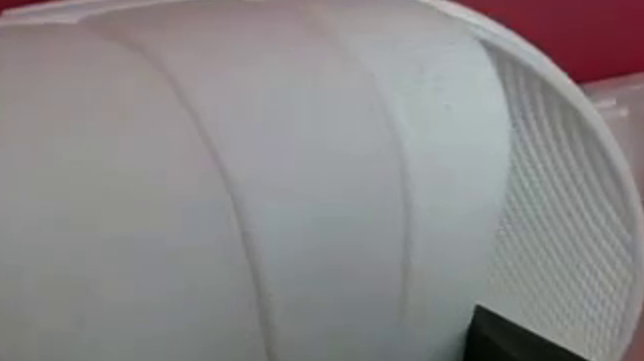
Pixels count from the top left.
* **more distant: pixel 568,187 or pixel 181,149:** pixel 568,187
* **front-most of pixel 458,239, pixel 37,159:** pixel 37,159
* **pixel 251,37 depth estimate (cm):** 8.5
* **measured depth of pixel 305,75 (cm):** 8.3
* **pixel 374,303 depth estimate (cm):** 8.6
